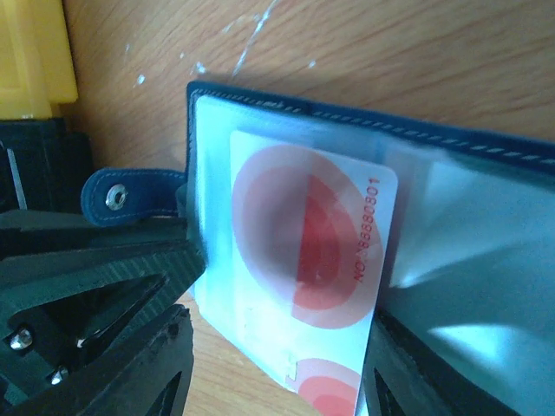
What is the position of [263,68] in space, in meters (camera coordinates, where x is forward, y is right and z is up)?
(0.111, -0.005, 0.045)

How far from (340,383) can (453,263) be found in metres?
0.054

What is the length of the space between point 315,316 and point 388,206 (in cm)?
4.3

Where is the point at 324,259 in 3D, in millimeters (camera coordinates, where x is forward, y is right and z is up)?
(97, 14, -15)

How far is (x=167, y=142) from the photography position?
6.33 inches

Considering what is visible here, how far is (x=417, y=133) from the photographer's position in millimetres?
79

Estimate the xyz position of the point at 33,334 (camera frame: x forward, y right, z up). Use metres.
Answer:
(0.114, -0.083, -0.044)

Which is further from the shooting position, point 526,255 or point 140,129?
point 140,129

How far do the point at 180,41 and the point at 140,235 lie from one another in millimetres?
80

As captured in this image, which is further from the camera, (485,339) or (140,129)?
(140,129)

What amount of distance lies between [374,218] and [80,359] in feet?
0.405

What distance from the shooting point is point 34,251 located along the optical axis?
13.5 centimetres

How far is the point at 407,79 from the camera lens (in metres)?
0.081

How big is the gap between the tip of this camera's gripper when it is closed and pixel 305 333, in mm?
17

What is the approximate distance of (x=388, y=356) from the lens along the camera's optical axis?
7.4 cm

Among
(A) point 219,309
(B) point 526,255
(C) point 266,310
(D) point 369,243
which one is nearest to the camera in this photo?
(B) point 526,255

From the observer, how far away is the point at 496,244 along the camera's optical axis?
71 mm

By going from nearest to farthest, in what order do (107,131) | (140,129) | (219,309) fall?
(219,309) < (140,129) < (107,131)

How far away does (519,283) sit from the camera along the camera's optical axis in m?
0.070

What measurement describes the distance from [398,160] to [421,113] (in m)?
0.013

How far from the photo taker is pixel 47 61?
0.192 m

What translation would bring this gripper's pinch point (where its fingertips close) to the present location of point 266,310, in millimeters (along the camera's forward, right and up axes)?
(22, -5, -4)

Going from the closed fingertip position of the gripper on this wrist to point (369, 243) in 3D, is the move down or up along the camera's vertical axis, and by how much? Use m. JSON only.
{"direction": "up", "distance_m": 0.023}

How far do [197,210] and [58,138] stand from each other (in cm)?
12.2

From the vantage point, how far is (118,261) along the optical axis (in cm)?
11.6

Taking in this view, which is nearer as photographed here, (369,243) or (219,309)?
(369,243)

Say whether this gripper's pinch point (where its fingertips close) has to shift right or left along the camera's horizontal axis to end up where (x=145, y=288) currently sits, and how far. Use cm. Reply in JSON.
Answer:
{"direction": "left", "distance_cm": 5.3}
